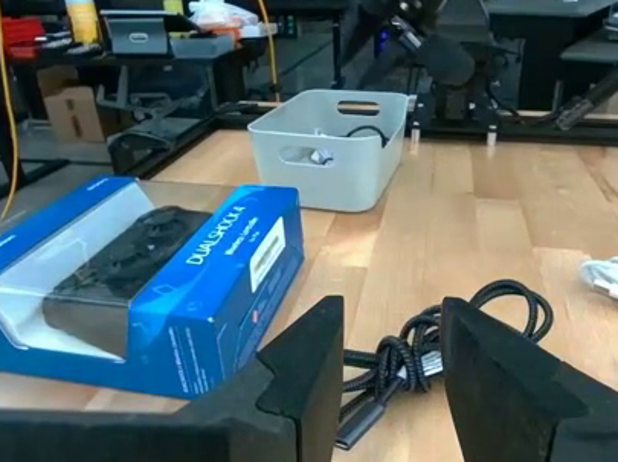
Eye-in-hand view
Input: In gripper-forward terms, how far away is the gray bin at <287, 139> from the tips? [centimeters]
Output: 39.3
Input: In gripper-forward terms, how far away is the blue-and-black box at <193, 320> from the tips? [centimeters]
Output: 14.2
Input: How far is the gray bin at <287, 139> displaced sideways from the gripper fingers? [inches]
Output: left 2.8
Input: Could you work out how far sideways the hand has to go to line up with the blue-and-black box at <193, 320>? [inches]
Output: left 3.8
